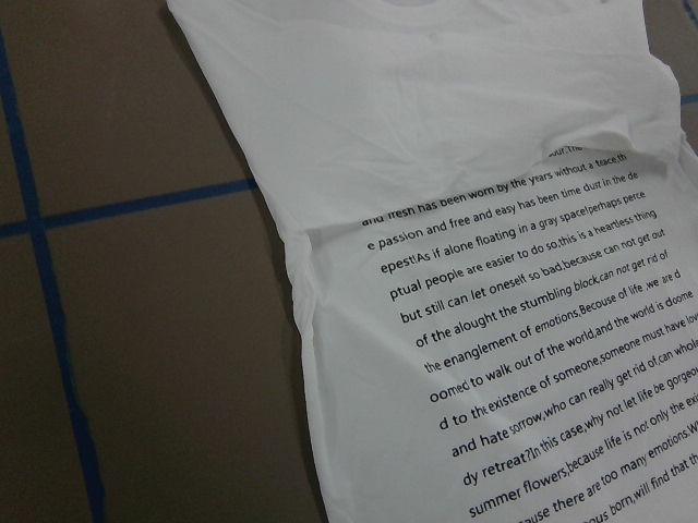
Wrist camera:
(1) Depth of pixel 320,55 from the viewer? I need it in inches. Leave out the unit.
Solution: 18.5
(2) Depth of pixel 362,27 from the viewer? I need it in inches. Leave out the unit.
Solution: 19.5
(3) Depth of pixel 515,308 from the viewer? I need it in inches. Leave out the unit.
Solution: 17.5
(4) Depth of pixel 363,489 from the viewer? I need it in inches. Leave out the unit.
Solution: 14.3
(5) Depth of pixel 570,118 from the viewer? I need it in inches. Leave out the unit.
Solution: 20.9
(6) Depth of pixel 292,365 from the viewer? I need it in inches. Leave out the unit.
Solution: 14.9
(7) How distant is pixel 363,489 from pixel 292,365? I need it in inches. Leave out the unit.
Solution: 4.0
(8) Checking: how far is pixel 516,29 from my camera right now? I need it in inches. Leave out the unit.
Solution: 22.0
